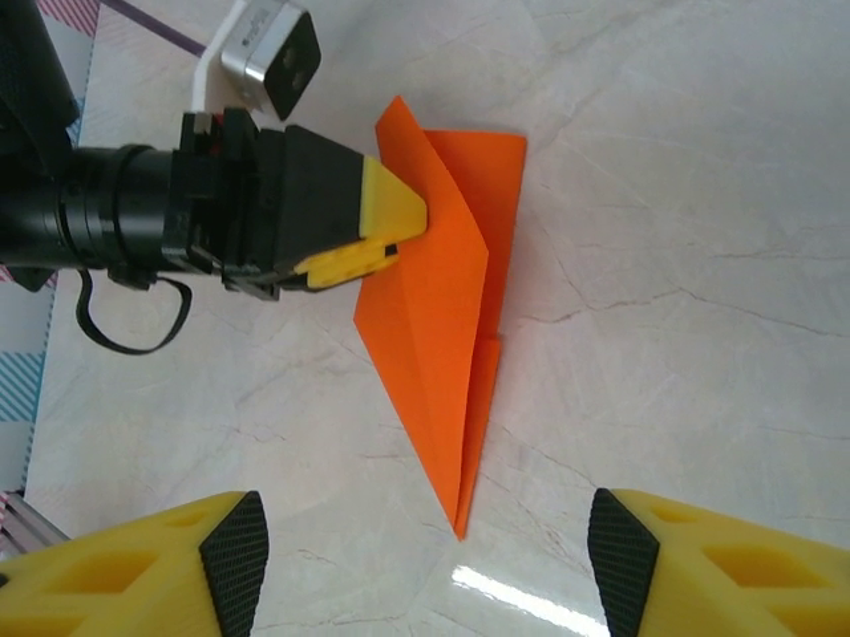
Question: Gripper aimed at the orange sheet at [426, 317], within 20 mm? True or false?
Answer: False.

Question: What is the forward (approach-axis) distance from the jaw tips to the orange sheet? Answer in mm.
Answer: 148 mm.

